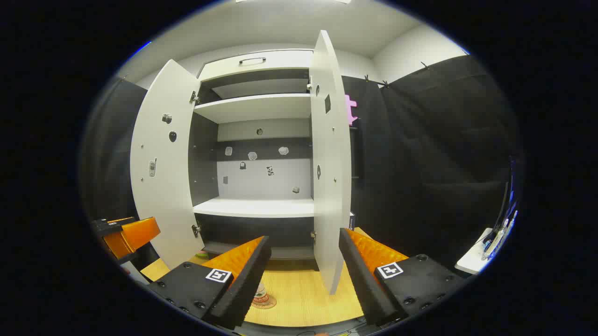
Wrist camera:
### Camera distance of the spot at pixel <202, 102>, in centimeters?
Around 49.8 centimeters.

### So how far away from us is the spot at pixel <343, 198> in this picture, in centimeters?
Around 23.7 centimeters.

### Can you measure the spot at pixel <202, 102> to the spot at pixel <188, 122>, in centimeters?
Around 15.2 centimeters.

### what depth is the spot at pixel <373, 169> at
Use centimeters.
Around 96.2 centimeters.

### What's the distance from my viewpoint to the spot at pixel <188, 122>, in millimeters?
Around 429 millimeters.

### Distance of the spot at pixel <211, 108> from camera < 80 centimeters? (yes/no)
Yes.

